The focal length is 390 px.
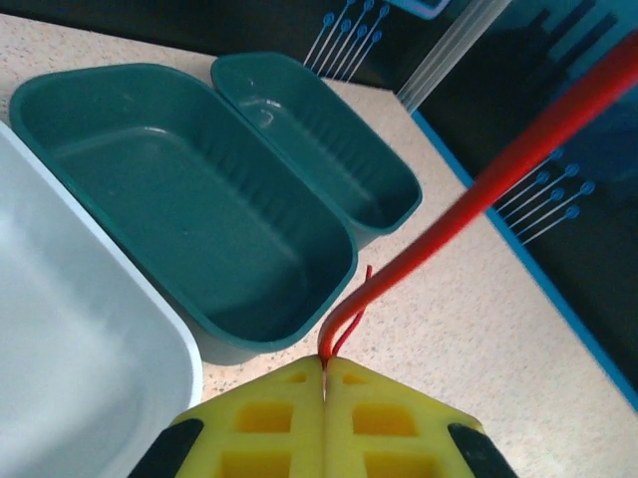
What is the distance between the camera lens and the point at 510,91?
665mm

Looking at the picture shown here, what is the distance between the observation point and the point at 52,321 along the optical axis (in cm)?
23.1

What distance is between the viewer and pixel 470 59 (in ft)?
2.318

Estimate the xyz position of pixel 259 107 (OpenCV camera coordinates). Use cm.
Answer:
(-7.3, -16.2, 47.7)

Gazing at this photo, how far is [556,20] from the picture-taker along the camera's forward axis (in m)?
0.603

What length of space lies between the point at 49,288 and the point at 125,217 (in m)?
0.076

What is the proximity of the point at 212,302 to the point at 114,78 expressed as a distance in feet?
0.626

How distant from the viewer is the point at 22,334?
0.220 m

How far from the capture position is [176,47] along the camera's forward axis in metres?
0.475

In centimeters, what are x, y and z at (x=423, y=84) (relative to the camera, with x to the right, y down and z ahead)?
(20.4, -30.2, 75.6)

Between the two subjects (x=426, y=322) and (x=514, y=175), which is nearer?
(x=514, y=175)

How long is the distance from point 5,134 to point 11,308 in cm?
10.0

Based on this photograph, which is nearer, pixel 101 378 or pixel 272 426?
pixel 272 426

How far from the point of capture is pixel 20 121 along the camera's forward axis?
22.6cm

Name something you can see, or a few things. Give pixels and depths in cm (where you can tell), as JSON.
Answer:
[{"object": "white tray", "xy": [70, 350], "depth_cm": 22.8}, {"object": "open teal box", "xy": [189, 209], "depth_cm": 33.4}, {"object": "red cable", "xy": [489, 187]}]

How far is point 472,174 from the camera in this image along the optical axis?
0.737 meters

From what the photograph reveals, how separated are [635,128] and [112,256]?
2.247 ft

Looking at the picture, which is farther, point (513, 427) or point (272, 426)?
point (513, 427)
